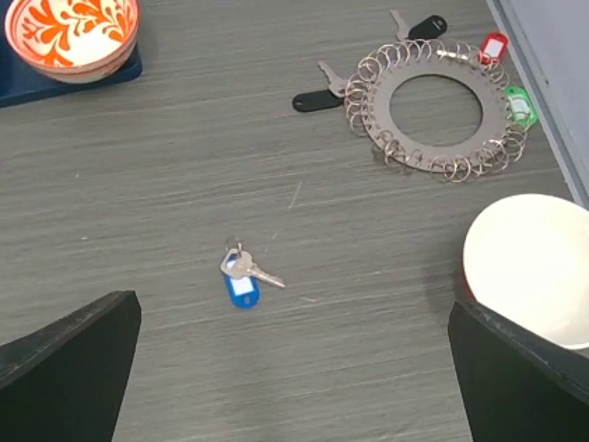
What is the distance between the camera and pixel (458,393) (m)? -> 0.385 m
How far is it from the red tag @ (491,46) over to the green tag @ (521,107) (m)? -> 0.076 m
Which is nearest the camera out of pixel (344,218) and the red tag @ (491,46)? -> Pixel (344,218)
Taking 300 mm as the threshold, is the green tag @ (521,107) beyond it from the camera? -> Yep
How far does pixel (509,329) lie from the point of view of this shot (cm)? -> 11.4 cm
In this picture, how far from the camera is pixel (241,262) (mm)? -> 434 mm
